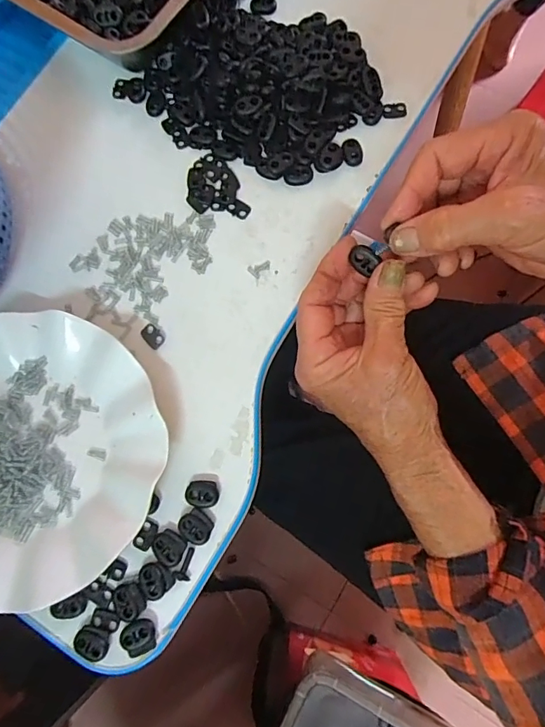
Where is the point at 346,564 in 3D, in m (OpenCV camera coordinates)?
(0.068, 0.185, 0.418)

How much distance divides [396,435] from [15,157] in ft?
1.181

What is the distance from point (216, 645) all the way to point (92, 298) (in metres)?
0.795

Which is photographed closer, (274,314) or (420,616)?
(274,314)

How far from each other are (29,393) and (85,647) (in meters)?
0.165

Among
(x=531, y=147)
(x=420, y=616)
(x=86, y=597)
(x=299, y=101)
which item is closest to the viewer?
(x=531, y=147)

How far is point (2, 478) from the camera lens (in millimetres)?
293

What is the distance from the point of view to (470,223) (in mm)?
226

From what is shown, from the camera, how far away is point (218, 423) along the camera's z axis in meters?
0.305

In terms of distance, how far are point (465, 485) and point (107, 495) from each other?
8.85 inches

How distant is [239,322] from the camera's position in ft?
1.049

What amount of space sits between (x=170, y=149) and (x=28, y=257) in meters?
0.137

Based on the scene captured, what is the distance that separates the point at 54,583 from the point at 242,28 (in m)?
0.412

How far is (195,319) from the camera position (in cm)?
32.3

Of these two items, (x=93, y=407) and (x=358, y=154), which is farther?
(x=358, y=154)

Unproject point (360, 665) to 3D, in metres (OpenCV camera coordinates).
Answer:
(0.142, 0.487, 0.730)

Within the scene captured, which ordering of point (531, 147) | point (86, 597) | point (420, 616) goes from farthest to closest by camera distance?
point (420, 616) > point (86, 597) > point (531, 147)

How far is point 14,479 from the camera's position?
0.293 meters

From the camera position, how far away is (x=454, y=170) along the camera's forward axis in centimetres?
24.3

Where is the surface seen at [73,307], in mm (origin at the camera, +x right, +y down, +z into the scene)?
(-146, -41, 332)

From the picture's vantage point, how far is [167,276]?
0.331m

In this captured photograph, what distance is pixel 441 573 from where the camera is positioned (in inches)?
10.92

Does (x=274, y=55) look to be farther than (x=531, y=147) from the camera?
Yes
